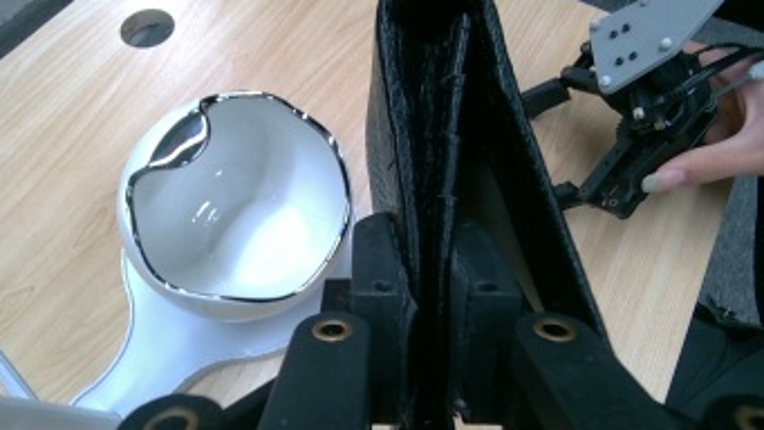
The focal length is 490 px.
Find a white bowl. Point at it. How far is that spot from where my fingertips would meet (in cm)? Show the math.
Where the fingertips would meet: pixel (407, 258), depth ~ 11.4 cm
White bowl: pixel (234, 200), depth ~ 34.9 cm
Forward = object depth - fingertip depth = 34.9 - 11.4 = 23.5 cm
Right of the fingertips ~ -10.4 cm
Down from the fingertips ~ -2.6 cm
Distance = sqrt(forward**2 + right**2 + down**2) = sqrt(23.5**2 + (-10.4)**2 + (-2.6)**2) = 25.8 cm
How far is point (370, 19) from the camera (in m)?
0.458
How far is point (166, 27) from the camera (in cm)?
45.0
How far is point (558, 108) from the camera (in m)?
0.418
